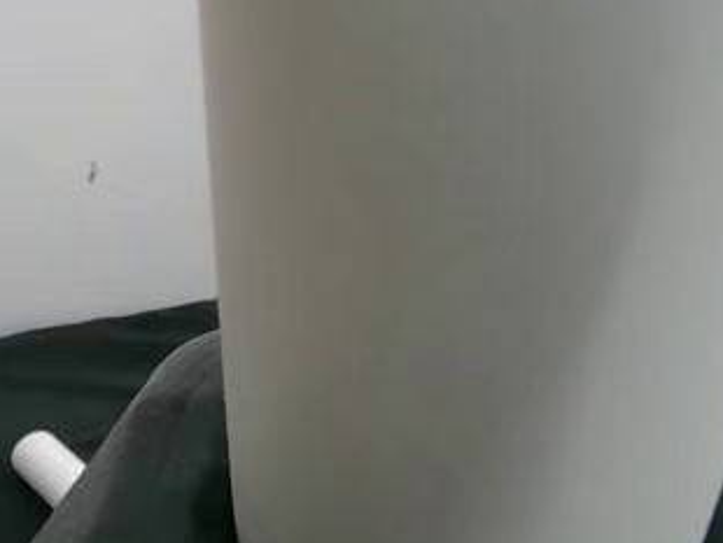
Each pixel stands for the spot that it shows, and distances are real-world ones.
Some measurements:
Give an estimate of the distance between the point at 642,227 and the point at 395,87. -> 1.7 centimeters
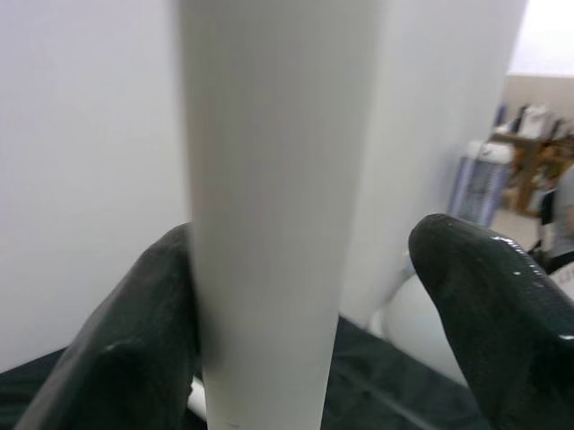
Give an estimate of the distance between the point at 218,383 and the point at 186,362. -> 2.1 centimeters
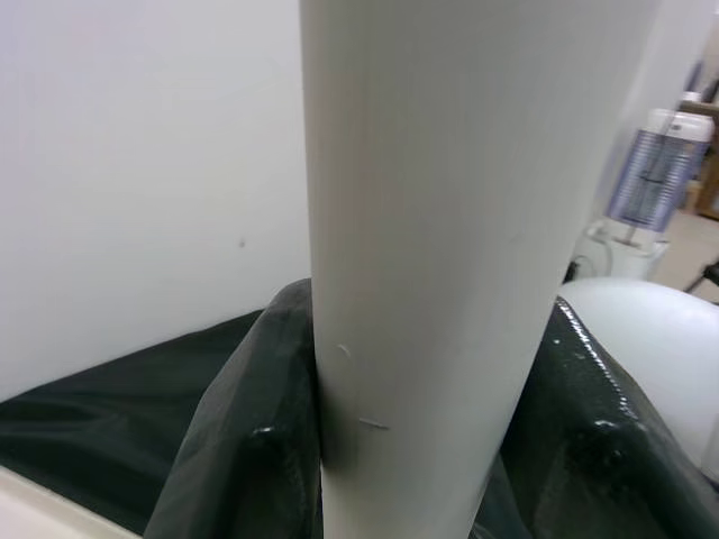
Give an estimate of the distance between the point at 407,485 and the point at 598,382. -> 3.2 centimeters
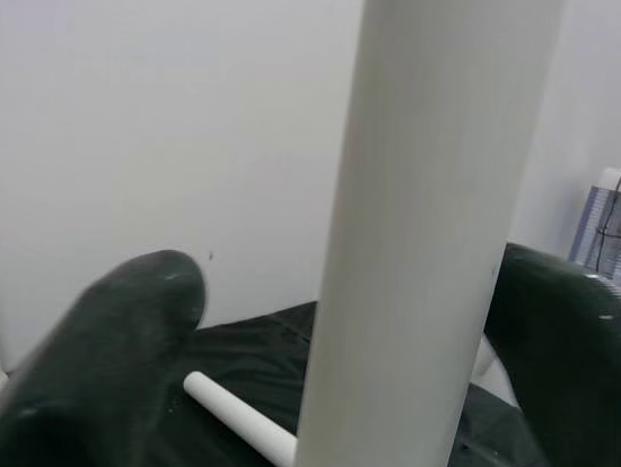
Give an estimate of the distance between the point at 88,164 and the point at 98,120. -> 4.2 centimeters
